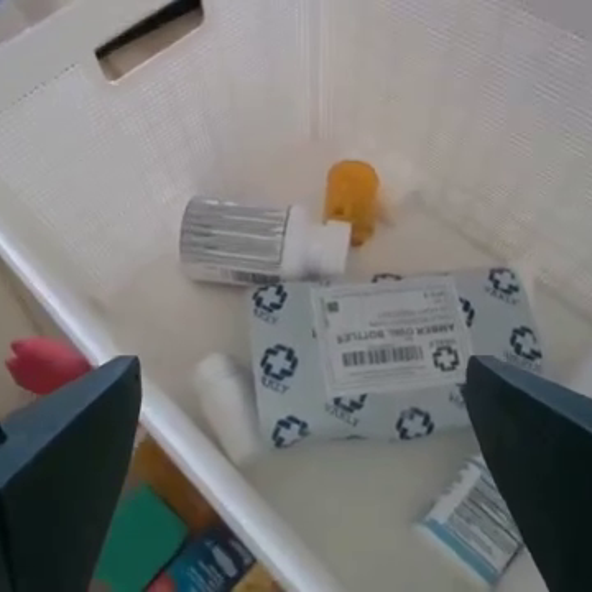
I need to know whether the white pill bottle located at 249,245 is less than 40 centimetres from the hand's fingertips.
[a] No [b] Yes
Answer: b
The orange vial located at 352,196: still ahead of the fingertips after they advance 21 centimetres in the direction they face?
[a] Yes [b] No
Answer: a
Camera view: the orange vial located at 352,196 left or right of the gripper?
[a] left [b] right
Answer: b
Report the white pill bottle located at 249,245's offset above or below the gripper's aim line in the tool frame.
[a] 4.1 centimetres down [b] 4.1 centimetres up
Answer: a
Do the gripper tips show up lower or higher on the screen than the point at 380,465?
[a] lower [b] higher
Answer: b
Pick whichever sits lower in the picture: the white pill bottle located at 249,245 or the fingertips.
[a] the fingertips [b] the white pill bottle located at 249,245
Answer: a
